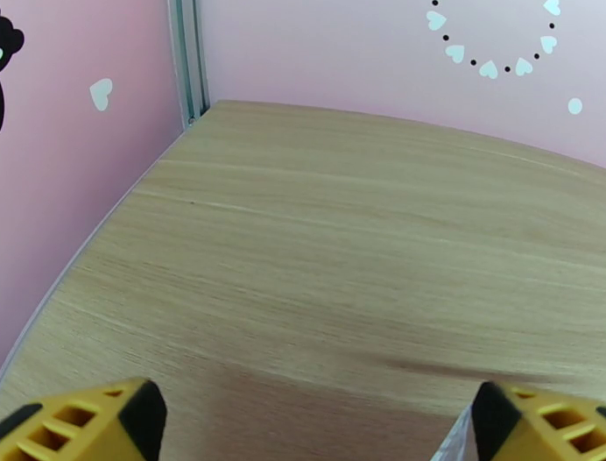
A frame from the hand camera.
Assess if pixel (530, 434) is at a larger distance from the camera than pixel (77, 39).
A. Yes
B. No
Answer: B. No
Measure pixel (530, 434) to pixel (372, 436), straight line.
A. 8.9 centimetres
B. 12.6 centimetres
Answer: B. 12.6 centimetres
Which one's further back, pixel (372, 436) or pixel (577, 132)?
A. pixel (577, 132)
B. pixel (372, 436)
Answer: A. pixel (577, 132)
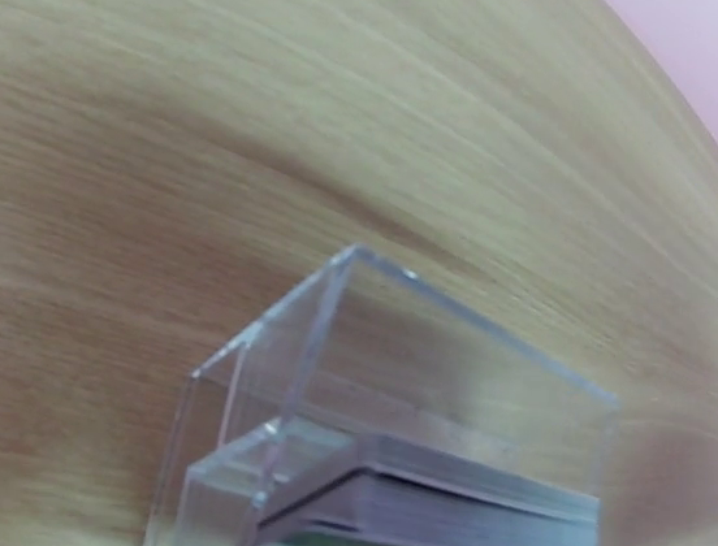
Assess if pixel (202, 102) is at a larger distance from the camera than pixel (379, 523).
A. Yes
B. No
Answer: A. Yes
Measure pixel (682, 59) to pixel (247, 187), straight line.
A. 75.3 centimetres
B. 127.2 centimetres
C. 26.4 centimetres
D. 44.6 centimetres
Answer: D. 44.6 centimetres
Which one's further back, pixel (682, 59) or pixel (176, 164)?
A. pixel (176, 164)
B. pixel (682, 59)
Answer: B. pixel (682, 59)
